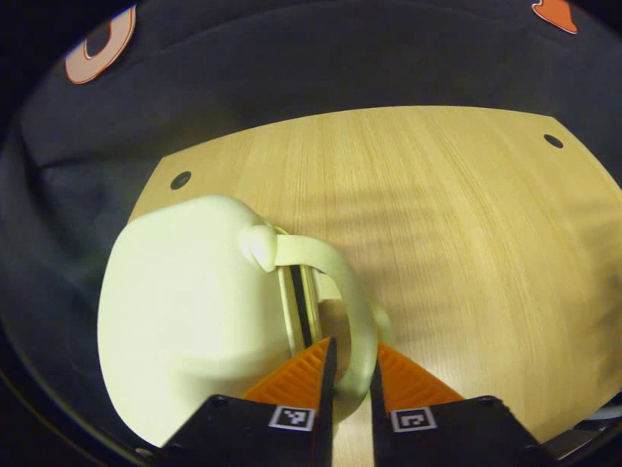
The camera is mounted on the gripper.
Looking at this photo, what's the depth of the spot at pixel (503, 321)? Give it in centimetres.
20.3 cm
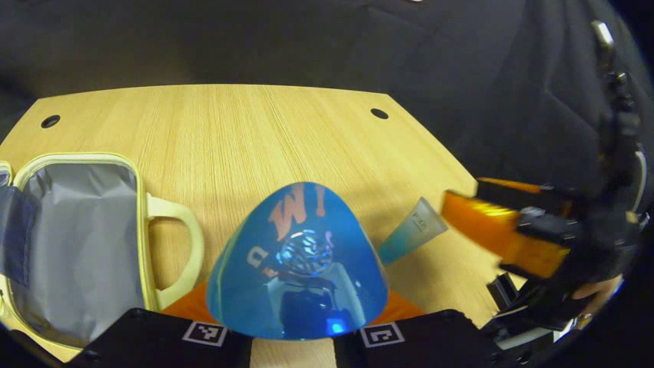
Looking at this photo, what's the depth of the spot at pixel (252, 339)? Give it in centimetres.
7.0 cm
